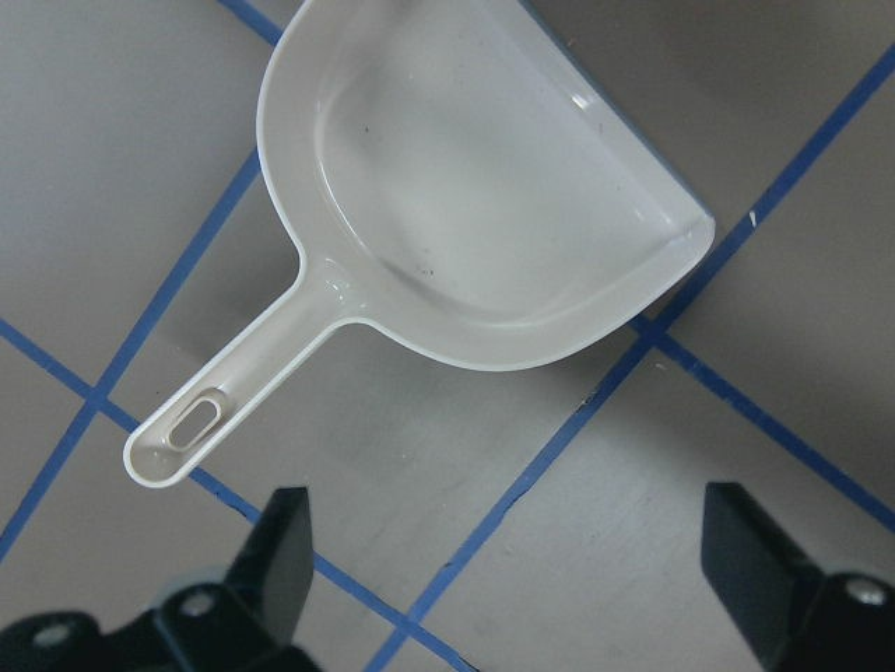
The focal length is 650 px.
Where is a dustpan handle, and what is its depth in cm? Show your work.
Position in the image: (206, 409)
Edges: (133, 478), (344, 277)
Size in pixels = sqrt((344 - 133)^2 + (478 - 277)^2) = 291 px
True size: about 13.6 cm
Depth = focal length * true size / size in pixels = 650 * 13.6 / 291 = 30.4 cm
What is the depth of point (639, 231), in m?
0.356
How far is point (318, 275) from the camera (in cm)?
33.4
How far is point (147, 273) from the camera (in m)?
0.383
